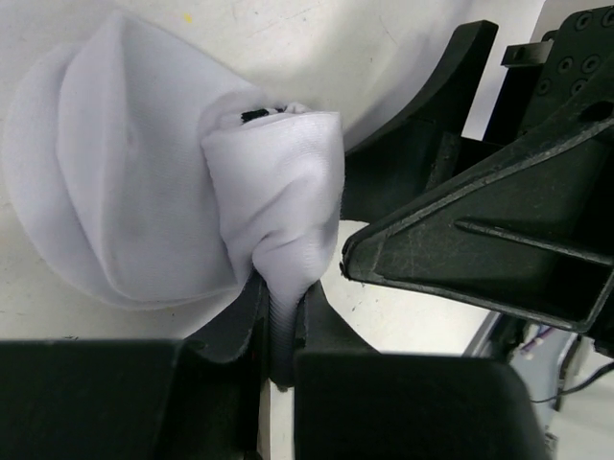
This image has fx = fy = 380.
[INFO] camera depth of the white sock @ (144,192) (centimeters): 12.0
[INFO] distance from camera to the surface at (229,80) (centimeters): 13.1
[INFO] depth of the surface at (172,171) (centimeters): 12.5
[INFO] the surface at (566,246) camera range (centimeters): 11.3
